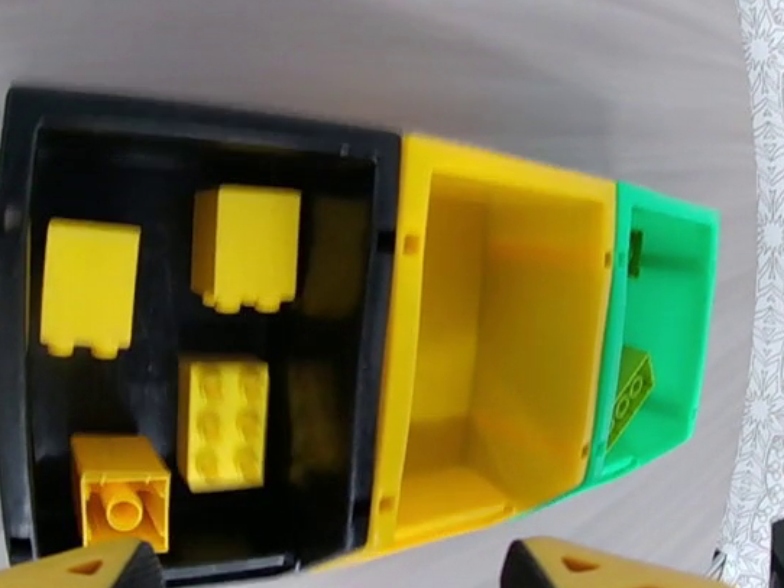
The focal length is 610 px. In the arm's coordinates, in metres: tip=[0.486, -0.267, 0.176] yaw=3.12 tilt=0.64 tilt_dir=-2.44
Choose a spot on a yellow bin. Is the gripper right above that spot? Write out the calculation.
Yellow bin: pixel (495, 295)
Where the gripper would land: (120, 383)
Gap right in the image ≈ 0.183 m
Gap up in the image ≈ 0.029 m
Image right, in the arm's axes = (cos(yaw), sin(yaw)) = (cos(3.12), sin(3.12)) = (-1.000, 0.022)
Image up, in the arm's axes = (-sin(yaw), cos(yaw)) = (-0.022, -1.000)
Move = gap right × image right + gap up × image up = 0.183 × (-1.000, 0.022) + 0.029 × (-0.022, -1.000) = (-0.184, -0.025) m
Goal = tip + move = (0.486, -0.267) + (-0.184, -0.025) = (0.302, -0.292) m
Distance to move = √((-0.184)² + (-0.025)²) = 0.186 m
Lined up (within 0.02 m)? 0.186 ≥ 0.02, so no
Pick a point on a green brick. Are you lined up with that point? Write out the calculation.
Green brick: pixel (628, 393)
Where the gripper would land: (120, 383)
Gap right in the image ≈ 0.269 m
Gap up in the image ≈ -0.029 m
Image right, in the arm's axes = (cos(yaw), sin(yaw)) = (cos(3.12), sin(3.12)) = (-1.000, 0.022)
Image up, in the arm's axes = (-sin(yaw), cos(yaw)) = (-0.022, -1.000)
Move = gap right × image right + gap up × image up = 0.269 × (-1.000, 0.022) + (-0.029) × (-0.022, -1.000) = (-0.268, 0.035) m
Goal = tip + move = (0.486, -0.267) + (-0.268, 0.035) = (0.218, -0.232) m
Distance to move = √((-0.268)² + 0.035²) = 0.270 m
Lined up (within 0.02 m)? 0.270 ≥ 0.02, so no
